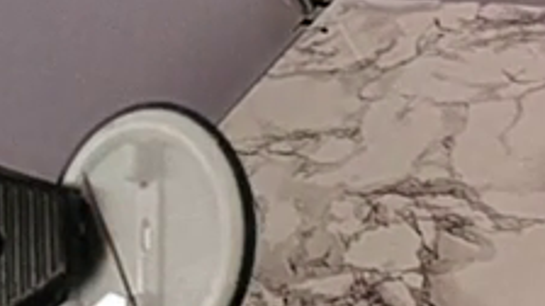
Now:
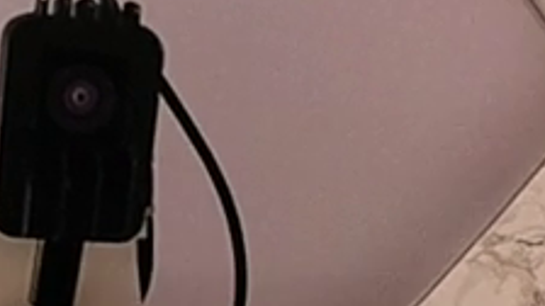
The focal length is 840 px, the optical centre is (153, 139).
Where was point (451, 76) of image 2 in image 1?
out of view
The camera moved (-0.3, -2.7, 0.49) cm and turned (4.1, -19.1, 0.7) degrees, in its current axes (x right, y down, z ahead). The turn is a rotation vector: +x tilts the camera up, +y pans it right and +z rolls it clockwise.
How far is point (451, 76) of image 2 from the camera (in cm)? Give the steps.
Match in image 1: out of view, so can't triangulate
Estimated depth ≈ 77.0 cm
